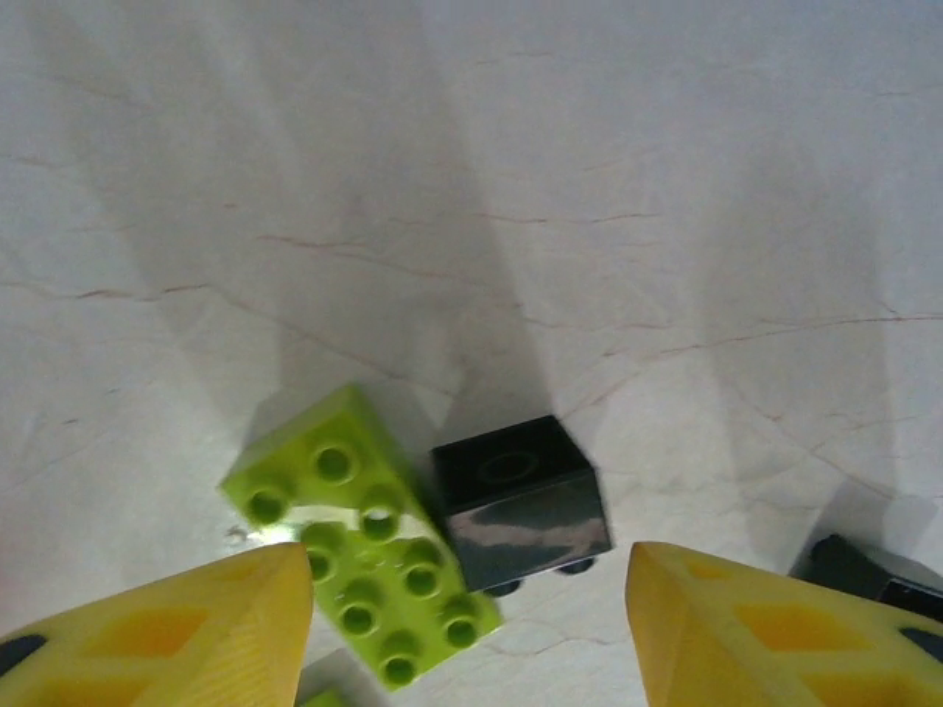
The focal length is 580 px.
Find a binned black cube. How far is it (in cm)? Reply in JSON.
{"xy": [519, 486], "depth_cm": 11.1}
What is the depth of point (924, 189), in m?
0.14
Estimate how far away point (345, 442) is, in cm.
11.6
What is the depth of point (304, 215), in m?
0.12
